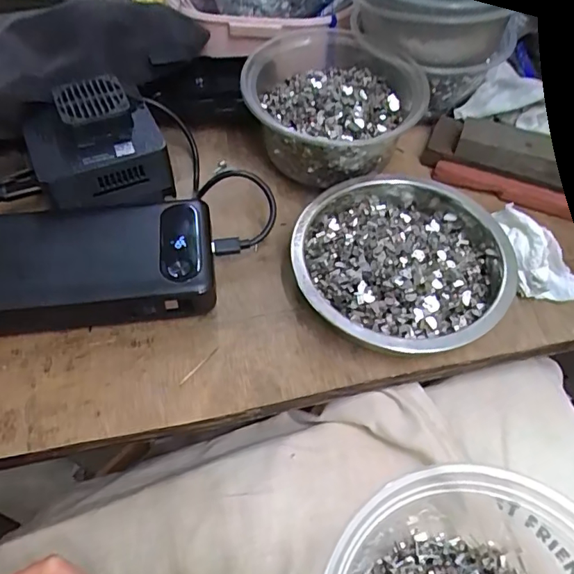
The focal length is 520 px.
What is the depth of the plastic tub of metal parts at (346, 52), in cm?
35.1
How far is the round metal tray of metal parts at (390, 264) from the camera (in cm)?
30.2
